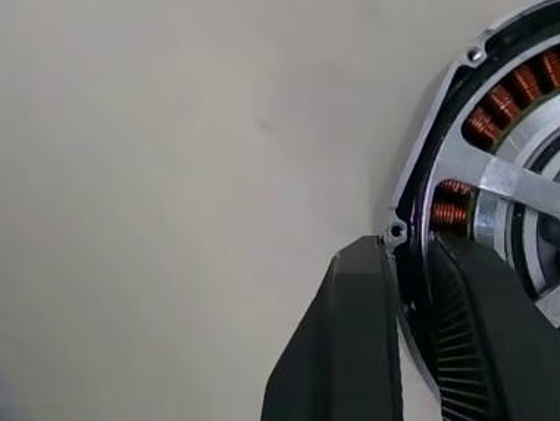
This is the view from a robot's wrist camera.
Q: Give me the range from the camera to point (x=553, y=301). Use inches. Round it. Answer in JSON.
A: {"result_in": 4}
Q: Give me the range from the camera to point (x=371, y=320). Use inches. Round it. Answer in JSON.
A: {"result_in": 3}
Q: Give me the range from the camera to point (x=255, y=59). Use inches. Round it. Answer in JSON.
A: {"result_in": 5}
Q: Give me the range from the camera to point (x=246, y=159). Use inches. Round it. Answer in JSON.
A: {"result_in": 5}
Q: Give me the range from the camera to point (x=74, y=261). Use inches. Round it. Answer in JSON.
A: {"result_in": 5}
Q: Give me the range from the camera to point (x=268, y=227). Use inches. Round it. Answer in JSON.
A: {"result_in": 5}
